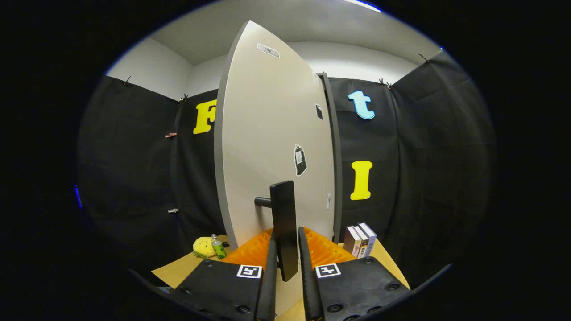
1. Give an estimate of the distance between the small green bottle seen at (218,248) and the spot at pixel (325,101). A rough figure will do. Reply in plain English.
A string stretched from the small green bottle seen at (218,248) to the spot at pixel (325,101) would measure 33 in.
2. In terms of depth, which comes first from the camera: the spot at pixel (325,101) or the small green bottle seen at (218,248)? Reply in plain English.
In the depth comparison of the spot at pixel (325,101) and the small green bottle seen at (218,248), the closer one is the spot at pixel (325,101).
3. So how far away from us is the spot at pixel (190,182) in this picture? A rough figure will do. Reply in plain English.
Looking through the camera, the spot at pixel (190,182) is about 37 in away.
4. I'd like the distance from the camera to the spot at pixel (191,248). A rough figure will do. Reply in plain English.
The spot at pixel (191,248) has a depth from the camera of 34 in.
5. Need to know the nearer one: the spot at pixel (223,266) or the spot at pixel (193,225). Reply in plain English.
Depth-wise, of the spot at pixel (223,266) and the spot at pixel (193,225), the nearer is the spot at pixel (223,266).
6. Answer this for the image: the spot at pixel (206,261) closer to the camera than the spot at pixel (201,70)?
Yes.
